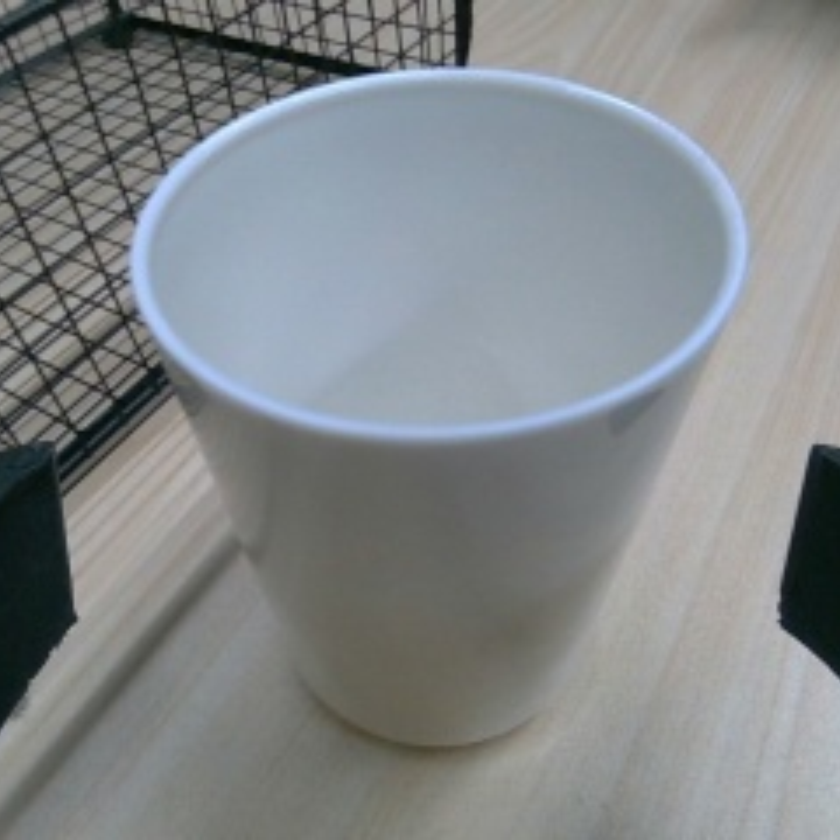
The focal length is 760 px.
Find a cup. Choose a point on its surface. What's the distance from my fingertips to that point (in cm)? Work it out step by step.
Where the fingertips would meet: pixel (421, 470), depth ≈ 11.4 cm
Cup: pixel (439, 435), depth ≈ 6.9 cm
Forward = object depth − fingertip depth = 6.9 − 11.4 = -4.5 cm
Right of the fingertips ≈ -0.2 cm
Down from the fingertips ≈ -0.6 cm
Distance = √(forward² + right² + down²) = √((-4.5)² + (-0.2)² + (-0.6)²) = 4.5 cm
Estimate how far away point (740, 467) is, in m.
0.185
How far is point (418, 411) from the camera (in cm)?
15.4
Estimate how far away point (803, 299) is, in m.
0.221
